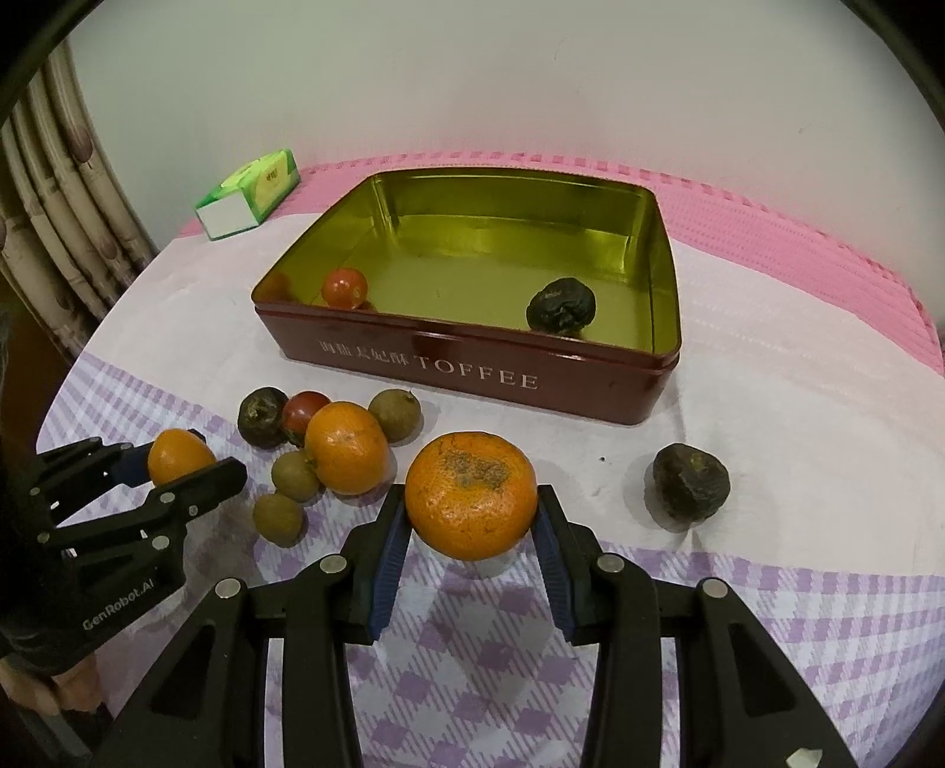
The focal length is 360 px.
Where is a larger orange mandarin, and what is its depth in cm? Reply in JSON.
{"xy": [471, 491], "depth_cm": 9.9}
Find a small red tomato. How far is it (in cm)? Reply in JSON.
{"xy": [346, 286], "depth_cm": 21.5}
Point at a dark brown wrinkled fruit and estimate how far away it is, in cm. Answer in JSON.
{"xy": [260, 412], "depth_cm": 17.2}
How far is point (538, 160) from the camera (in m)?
0.348
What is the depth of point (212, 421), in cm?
19.7
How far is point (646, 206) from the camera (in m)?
0.215
